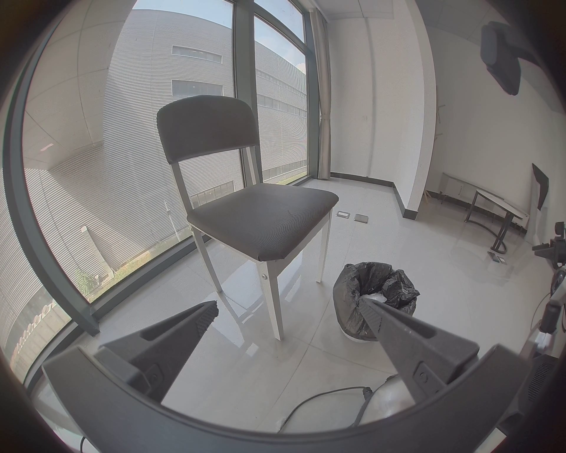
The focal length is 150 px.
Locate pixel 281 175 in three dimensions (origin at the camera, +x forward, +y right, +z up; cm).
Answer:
(184.4, -2.3, 64.5)

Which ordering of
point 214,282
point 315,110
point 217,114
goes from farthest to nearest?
point 315,110 > point 214,282 > point 217,114

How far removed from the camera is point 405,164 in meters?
1.43

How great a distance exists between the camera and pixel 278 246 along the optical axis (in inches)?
11.17

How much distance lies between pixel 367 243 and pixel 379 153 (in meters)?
1.96

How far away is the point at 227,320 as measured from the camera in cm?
55.6

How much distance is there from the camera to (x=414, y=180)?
3.565 ft

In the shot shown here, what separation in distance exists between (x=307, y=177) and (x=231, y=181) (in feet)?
4.91

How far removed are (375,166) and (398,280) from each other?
242.7cm

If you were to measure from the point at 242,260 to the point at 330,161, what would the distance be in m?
2.18

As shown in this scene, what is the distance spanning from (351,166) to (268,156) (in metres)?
1.61

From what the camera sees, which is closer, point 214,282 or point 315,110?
point 214,282

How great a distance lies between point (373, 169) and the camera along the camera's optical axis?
2225mm

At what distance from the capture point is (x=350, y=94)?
181.1 centimetres

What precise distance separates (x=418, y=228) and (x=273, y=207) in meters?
1.41

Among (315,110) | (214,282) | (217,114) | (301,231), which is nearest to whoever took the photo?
(301,231)

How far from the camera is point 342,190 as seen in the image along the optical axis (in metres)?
1.96

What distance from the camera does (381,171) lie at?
2.17 m

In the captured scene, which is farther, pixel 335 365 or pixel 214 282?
pixel 214 282

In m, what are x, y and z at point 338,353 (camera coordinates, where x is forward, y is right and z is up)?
(0.426, 0.198, -0.446)

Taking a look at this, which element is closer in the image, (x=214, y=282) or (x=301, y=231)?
(x=301, y=231)

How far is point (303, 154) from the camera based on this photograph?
224.1 cm

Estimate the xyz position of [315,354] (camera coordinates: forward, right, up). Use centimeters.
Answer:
(43.4, 11.3, -44.5)
